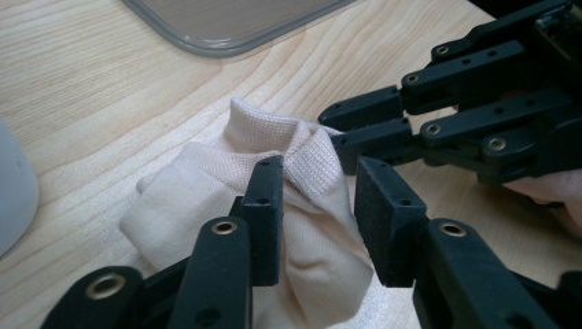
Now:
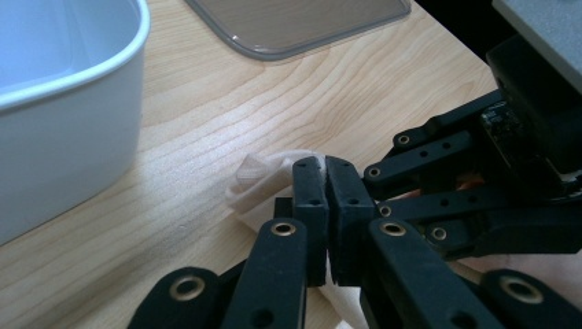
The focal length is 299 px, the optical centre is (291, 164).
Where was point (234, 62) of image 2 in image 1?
[182, 65]
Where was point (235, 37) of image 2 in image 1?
[181, 35]
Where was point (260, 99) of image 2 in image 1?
[216, 106]
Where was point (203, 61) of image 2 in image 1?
[142, 69]
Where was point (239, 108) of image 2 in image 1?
[188, 123]
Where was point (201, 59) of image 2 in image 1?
[139, 67]
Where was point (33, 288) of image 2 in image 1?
out of view
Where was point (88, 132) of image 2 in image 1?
out of view
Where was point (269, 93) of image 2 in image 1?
[228, 98]
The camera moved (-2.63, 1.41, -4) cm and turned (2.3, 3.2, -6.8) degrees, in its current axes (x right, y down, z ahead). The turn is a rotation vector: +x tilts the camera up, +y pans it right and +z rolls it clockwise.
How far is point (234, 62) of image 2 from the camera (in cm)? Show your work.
In image 1: (182, 65)
Lens distortion: small
Corrected for the turn = (182, 65) rotated by (-2.3, -3.2, 6.8) degrees = (176, 63)
Shift in x = 176 - 234 = -58 px
Pixels from centre = 176 - 291 = -115 px
Depth = (focal length × move right - pixels from centre × move ahead) / shift = (299 × (-2.63) - (-115) × (-4)) / (-58) = (-786.37 - 460) / (-58) = -1246.37 / (-58) = 21.5 cm
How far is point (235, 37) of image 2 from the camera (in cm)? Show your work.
In image 1: (181, 35)
Lens distortion: small
Corrected for the turn = (181, 35) rotated by (-2.3, -3.2, 6.8) degrees = (179, 33)
Shift in x = 179 - 235 = -56 px
Pixels from centre = 179 - 291 = -112 px
Depth = (focal length × move right - pixels from centre × move ahead) / shift = (299 × (-2.63) - (-112) × (-4)) / (-56) = (-786.37 - 448) / (-56) = -1234.37 / (-56) = 22.0 cm
